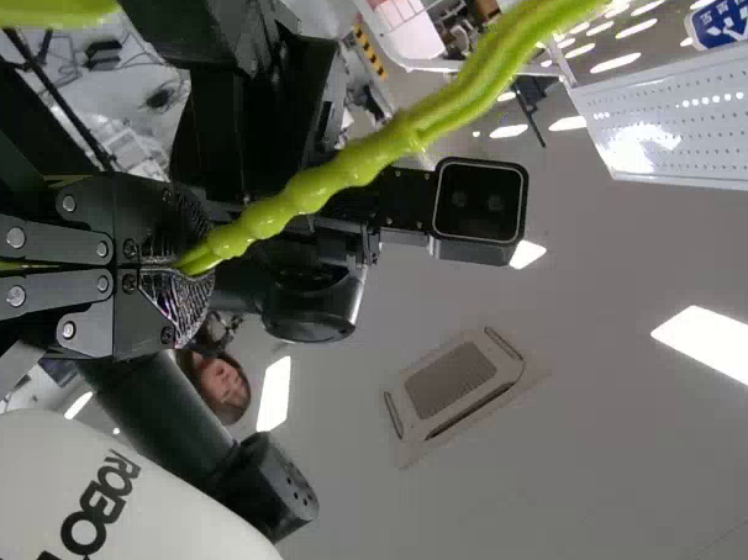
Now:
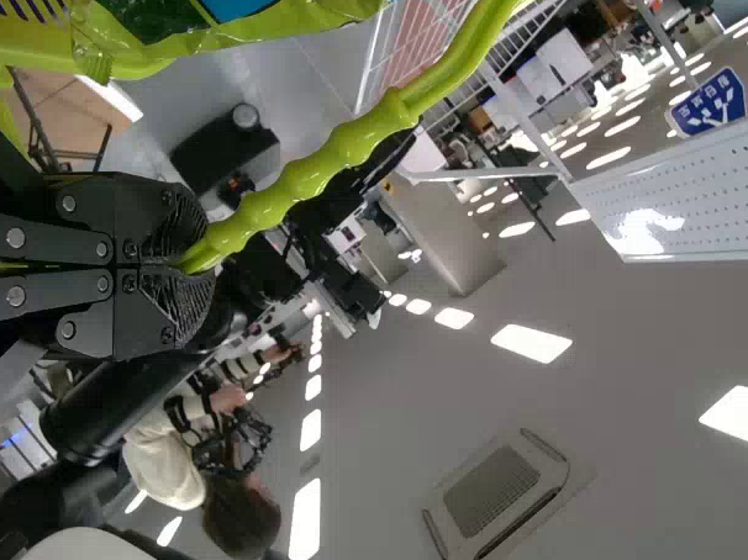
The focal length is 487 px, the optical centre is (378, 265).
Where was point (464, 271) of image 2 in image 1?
hidden
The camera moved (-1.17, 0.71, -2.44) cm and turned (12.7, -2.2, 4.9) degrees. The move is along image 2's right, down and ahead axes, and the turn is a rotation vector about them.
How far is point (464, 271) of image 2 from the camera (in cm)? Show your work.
In image 1: hidden, so can't triangulate
Depth ≈ 630.7 cm
